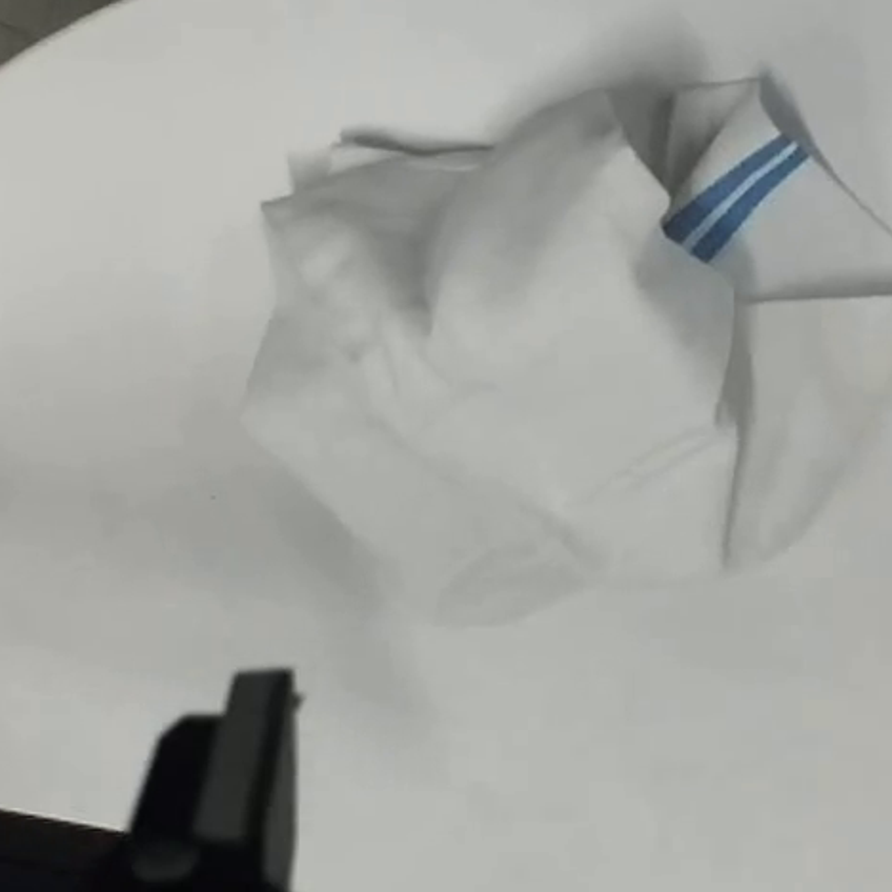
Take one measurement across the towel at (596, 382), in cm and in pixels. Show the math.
Real size ≈ 18.1 cm
Opposite edges: (544, 112), (636, 583)
Size in the image = √((636 − 544)² + (583 − 112)²) = 480 px
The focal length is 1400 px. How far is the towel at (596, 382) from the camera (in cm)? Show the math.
Depth = focal length × real size / size in the image = 1400 × 18.1 / 480 = 52.8 cm
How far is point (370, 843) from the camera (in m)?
0.75
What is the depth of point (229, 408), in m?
0.63
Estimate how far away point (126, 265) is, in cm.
60.1
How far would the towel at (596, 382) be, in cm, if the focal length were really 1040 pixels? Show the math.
Depth = focal length × real size / size in the image = 1040 × 18.1 / 480 = 39.2 cm
